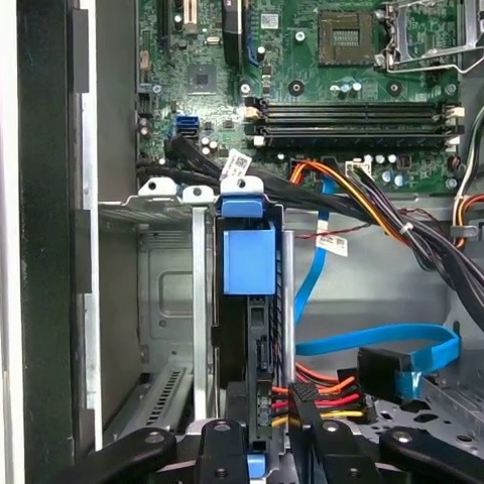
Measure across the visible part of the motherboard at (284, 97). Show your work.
Physical size ~ 24.4 cm
Edge pixels: (137, 97), (457, 97)
Apparent size = 457 - 137 = 320 px
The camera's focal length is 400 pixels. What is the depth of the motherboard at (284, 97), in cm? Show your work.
Depth = focal length * physical size / apparent size = 400 * 24.4 / 320 = 30.5 cm
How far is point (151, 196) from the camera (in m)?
0.165
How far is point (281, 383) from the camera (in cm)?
17.4
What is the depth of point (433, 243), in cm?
24.8
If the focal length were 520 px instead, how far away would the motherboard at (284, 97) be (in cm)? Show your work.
Depth = focal length * physical size / apparent size = 520 * 24.4 / 320 = 39.6 cm
